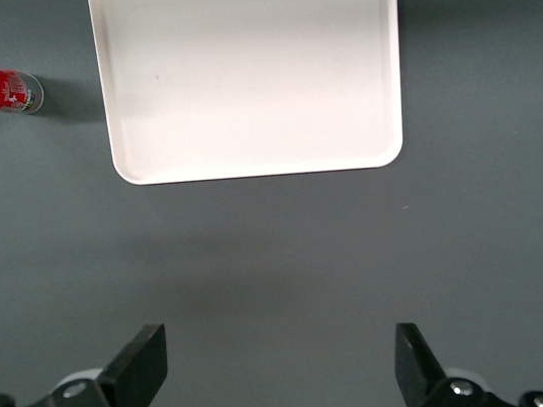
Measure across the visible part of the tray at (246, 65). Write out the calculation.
Actual size ≈ 38.3 cm
Edge pixels: (100, 77), (398, 55)
Size in pixels = sqrt((398 - 100)^2 + (77 - 55)^2) = 299 px
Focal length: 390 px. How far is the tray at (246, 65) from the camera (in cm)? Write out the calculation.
Depth = focal length * actual size / size in pixels = 390 * 38.3 / 299 = 50.0 cm
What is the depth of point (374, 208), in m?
0.526
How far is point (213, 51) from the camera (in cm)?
49.3
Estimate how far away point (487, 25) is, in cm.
49.1
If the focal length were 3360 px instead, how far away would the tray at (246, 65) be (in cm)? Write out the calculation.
Depth = focal length * actual size / size in pixels = 3360 * 38.3 / 299 = 430.4 cm
